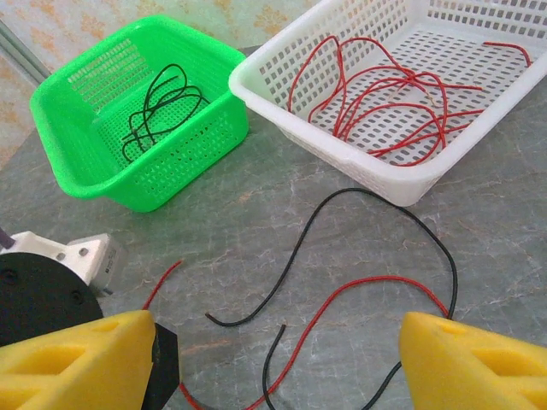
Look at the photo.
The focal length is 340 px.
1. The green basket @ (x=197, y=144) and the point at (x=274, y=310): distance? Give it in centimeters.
The segment joining the green basket @ (x=197, y=144) and the point at (x=274, y=310) has a length of 21.5 cm.
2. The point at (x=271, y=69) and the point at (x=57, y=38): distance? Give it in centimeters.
The segment joining the point at (x=271, y=69) and the point at (x=57, y=38) has a length of 56.8 cm.
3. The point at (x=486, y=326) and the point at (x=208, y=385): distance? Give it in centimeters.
The segment joining the point at (x=486, y=326) and the point at (x=208, y=385) has a length of 23.9 cm.
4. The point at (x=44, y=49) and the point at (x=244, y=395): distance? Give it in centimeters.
The segment joining the point at (x=44, y=49) and the point at (x=244, y=395) has a length of 81.8 cm.
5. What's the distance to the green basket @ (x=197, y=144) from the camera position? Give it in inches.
Along the camera's viewing axis, the green basket @ (x=197, y=144) is 15.9 in out.
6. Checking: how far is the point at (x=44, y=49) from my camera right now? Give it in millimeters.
The range from the camera to the point at (x=44, y=49) is 722 mm.
